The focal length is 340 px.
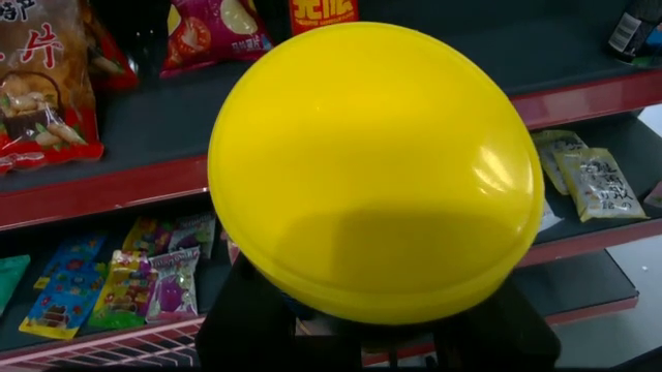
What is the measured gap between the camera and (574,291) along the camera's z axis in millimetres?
1033

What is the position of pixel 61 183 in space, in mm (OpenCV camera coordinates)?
(-283, -10, 354)

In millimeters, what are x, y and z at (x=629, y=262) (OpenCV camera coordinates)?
(1086, 253, 1206)

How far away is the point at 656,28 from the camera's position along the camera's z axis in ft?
1.184

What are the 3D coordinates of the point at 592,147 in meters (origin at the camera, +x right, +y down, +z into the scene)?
(0.655, -0.114, 0.829)

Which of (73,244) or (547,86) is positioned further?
(73,244)

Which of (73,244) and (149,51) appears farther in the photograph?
(73,244)

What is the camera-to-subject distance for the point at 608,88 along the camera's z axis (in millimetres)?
359

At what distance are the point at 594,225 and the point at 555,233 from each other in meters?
0.090

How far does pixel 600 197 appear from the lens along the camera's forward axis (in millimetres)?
728

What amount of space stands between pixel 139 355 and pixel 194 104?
0.615 metres

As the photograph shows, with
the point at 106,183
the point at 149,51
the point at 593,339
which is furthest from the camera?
the point at 593,339

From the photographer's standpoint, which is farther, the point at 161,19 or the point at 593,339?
the point at 593,339

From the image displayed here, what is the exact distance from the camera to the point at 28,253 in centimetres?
83.9

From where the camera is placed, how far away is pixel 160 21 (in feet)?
1.687

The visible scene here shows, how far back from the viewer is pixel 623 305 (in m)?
1.033

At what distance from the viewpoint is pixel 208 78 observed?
0.452 metres

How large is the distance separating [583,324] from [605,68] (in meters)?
1.050

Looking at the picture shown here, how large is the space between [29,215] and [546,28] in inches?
26.35

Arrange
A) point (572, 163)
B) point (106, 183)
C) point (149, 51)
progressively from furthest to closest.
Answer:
point (572, 163)
point (149, 51)
point (106, 183)

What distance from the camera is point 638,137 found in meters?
0.834

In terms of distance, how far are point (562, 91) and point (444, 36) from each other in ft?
0.555

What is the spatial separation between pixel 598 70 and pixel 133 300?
85.5 centimetres
